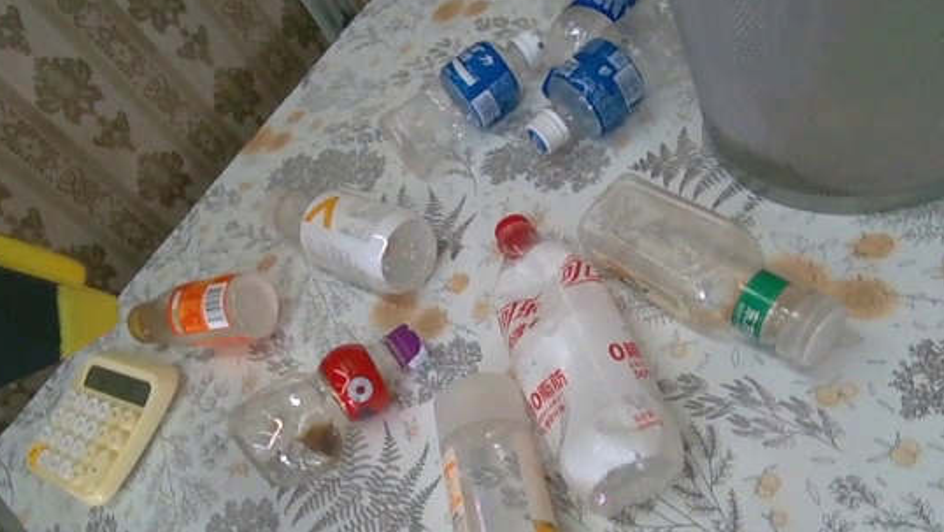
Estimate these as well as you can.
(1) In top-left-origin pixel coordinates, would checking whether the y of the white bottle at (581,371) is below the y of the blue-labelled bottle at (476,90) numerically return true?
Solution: No.
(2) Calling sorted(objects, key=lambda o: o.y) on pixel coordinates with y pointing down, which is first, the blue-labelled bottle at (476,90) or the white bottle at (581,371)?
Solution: The blue-labelled bottle.
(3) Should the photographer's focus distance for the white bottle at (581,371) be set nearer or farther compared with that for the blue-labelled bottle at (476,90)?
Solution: Nearer.
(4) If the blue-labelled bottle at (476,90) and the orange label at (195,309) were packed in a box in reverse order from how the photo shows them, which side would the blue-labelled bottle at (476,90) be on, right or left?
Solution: Left.
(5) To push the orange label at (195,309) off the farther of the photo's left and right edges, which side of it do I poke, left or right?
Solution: Left.
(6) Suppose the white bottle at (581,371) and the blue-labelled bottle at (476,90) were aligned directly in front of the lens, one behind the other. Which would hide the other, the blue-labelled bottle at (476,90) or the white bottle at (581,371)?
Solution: The white bottle.
